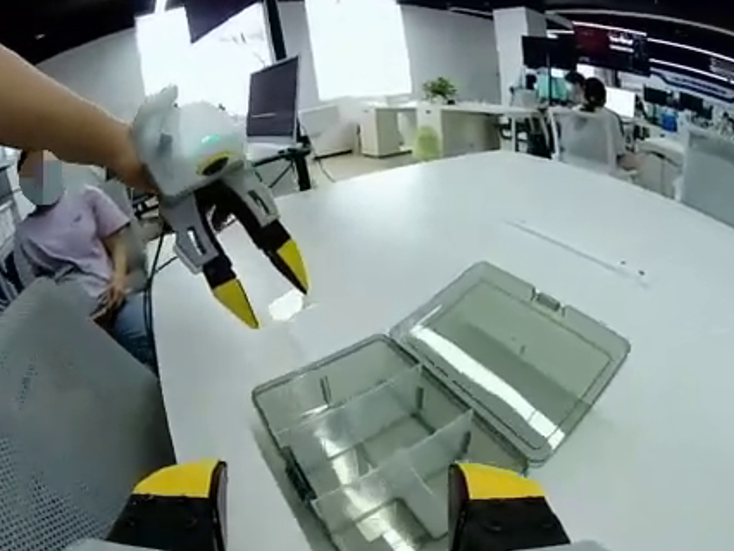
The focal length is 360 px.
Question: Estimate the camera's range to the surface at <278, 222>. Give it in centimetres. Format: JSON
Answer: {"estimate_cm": 30.4}

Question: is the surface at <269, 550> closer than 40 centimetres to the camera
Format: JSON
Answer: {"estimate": true}

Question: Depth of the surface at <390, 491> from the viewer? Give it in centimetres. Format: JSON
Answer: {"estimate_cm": 20.1}

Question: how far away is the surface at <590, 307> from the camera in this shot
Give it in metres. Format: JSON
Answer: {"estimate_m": 0.375}

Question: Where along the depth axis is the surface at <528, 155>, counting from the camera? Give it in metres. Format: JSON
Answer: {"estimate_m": 1.152}

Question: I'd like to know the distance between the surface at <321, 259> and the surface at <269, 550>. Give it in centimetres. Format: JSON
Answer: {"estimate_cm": 41.3}

